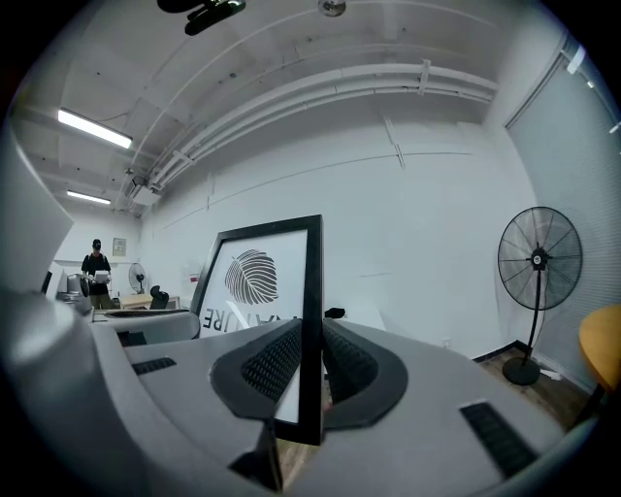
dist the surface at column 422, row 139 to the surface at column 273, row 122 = 1922mm
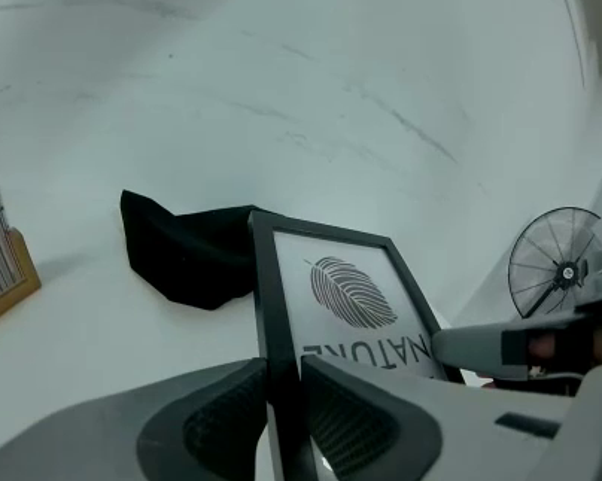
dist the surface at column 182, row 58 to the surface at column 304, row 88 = 198mm
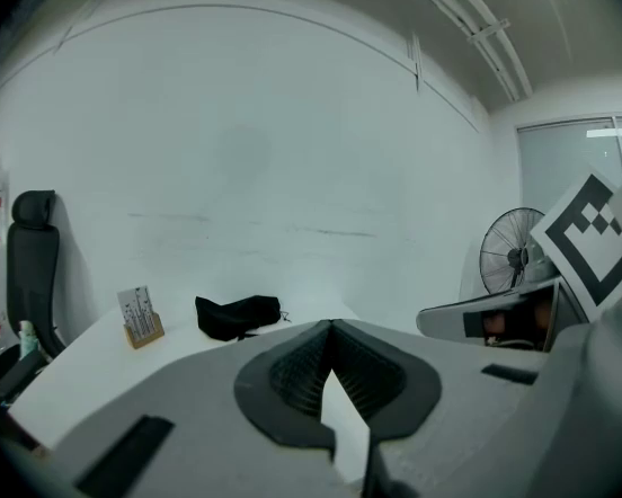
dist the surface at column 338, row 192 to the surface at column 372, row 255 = 347mm
